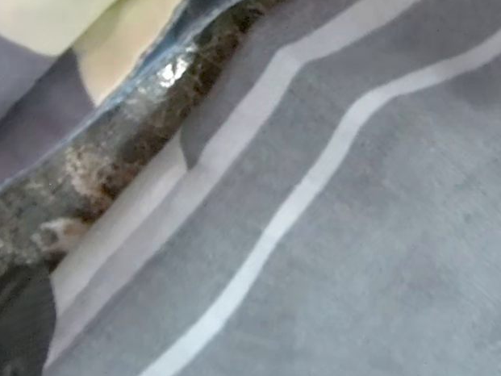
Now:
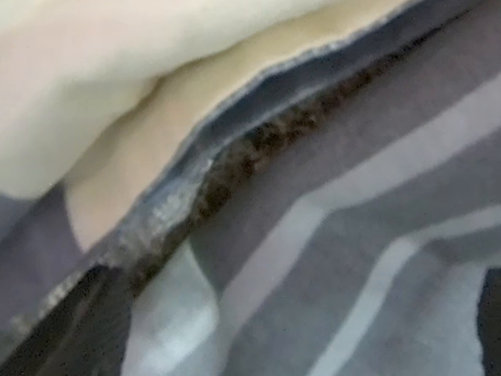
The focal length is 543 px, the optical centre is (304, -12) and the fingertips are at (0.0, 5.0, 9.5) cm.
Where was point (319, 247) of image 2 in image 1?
[297, 94]
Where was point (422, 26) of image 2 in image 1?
out of view
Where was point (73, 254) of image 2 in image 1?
[87, 108]
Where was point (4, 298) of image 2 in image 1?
[30, 145]
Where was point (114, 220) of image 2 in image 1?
[121, 77]
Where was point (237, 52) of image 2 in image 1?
out of view
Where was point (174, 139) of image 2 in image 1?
[169, 5]
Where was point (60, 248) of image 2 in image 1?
[76, 104]
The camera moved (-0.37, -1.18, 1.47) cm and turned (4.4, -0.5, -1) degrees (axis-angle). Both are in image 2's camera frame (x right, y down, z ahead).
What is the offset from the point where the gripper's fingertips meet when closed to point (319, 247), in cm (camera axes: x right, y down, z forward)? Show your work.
Same point in image 1: (297, 94)
Lens distortion: small, but non-square pixels can throw off triangulation
Depth ≈ 8.9 cm
Right of the camera ≈ 0.2 cm
Down from the camera ≈ 4.0 cm
From the fingertips = (right, down, depth) - fingertips = (0.2, 4.0, 8.9) - (0.0, 5.0, 9.5) = (0.2, -1.0, -0.6) cm
Would the fingertips close on that exact spot? maybe
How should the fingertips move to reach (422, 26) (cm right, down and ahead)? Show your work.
Same point in image 1: out of view, so can't triangulate
Depth ≈ 9.0 cm
Right of the camera = (x - centre x) · depth / focal length = (422 - 304) · 9.0 / 543 = 2.0 cm
Down from the camera = (y - centre y) · depth / focal length = (26 - (-12)) · 9.0 / 543 = 0.6 cm
From the fingertips = (right, down, depth) - fingertips = (2.0, 0.6, 9.0) - (0.0, 5.0, 9.5) = (2.0, -4.4, -0.5) cm
Would the fingertips close on that exact spot? no
